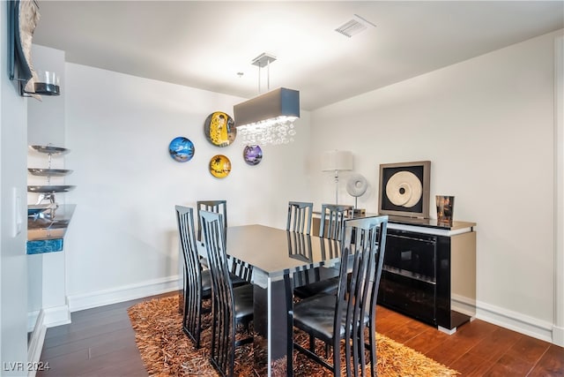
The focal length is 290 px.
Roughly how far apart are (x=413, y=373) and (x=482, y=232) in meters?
1.64

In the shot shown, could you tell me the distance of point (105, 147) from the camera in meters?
3.27

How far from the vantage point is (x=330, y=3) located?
2.06 meters

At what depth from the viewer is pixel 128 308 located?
10.2ft

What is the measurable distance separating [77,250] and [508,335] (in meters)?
4.30

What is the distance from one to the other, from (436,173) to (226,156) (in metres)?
2.71

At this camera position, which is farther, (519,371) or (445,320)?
(445,320)

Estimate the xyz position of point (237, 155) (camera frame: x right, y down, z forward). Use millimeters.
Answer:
(-655, -480, 4270)

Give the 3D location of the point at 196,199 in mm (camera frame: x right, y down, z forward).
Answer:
(-1153, 154, 3893)

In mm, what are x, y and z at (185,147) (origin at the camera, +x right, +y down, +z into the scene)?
(-1251, -537, 3762)

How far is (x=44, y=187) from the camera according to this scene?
2.44 metres

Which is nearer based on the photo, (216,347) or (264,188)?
(216,347)

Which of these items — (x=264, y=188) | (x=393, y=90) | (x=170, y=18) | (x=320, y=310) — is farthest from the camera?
(x=264, y=188)

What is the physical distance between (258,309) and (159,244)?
7.22ft

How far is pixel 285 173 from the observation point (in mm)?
4816

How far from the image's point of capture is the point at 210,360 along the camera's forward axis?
7.06ft

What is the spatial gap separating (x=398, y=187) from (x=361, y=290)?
214 centimetres

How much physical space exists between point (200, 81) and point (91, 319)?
9.40ft

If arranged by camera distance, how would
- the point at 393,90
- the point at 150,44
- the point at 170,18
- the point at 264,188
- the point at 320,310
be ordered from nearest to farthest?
the point at 320,310
the point at 170,18
the point at 150,44
the point at 393,90
the point at 264,188

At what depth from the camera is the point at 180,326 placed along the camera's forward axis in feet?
8.85

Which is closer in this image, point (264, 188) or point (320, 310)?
point (320, 310)

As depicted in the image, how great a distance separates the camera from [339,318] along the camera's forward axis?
5.38ft

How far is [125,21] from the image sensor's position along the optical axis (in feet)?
7.55
